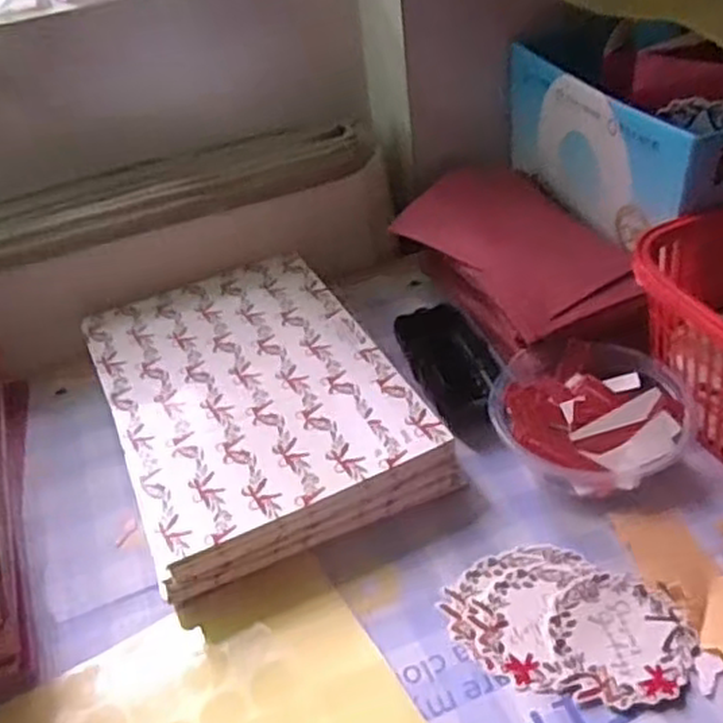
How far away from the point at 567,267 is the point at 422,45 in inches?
8.17

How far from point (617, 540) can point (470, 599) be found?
3.53 inches

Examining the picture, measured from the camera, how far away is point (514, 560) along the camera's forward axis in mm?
425

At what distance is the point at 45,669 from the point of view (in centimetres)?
41.0

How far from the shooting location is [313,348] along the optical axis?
529 millimetres

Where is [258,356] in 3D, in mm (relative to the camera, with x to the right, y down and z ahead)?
(-71, -3, 530)

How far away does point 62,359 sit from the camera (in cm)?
61.7

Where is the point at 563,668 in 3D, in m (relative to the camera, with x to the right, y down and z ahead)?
(0.099, 0.150, 0.374)

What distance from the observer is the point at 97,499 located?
0.500 m

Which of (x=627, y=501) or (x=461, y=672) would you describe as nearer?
(x=461, y=672)

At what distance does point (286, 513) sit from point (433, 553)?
0.088 meters

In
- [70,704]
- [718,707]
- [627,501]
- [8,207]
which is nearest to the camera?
[718,707]

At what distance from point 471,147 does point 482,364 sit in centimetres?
20.3

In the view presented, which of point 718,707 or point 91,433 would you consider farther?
point 91,433

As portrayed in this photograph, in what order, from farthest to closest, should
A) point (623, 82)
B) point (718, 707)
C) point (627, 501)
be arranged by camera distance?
point (623, 82) > point (627, 501) > point (718, 707)

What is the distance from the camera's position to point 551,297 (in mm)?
501

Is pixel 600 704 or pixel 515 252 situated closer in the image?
pixel 600 704

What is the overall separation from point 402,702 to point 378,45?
1.631 feet

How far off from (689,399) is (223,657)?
1.003ft

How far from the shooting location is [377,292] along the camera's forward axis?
2.123 feet

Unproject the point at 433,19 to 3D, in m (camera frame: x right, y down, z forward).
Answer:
(0.054, -0.254, 0.576)

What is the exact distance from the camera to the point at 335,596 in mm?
424

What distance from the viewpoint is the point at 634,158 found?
0.499 meters
